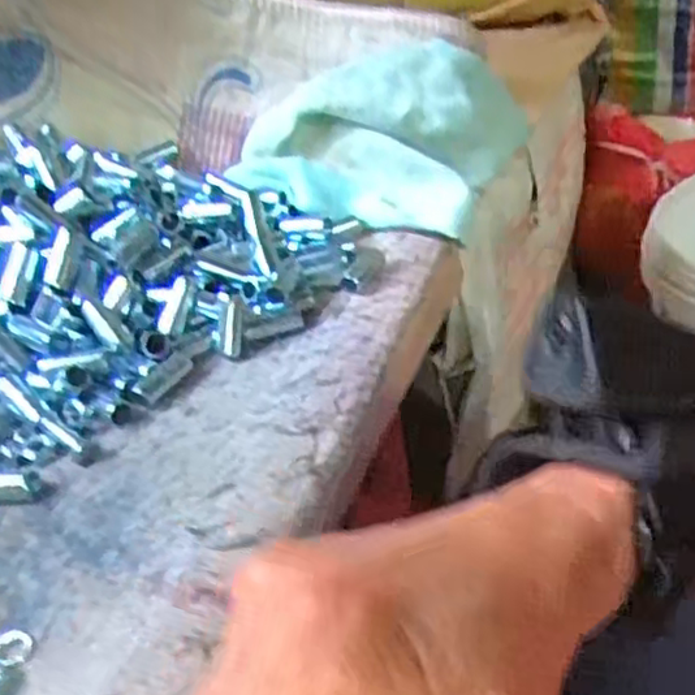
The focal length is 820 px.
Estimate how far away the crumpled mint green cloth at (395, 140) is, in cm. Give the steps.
Edge pixels: (243, 144), (526, 144)
Physical size ~ 20.1 cm
Apparent size = 526 - 243 = 283 px
Depth = focal length * physical size / apparent size = 820 * 20.1 / 283 = 58.2 cm
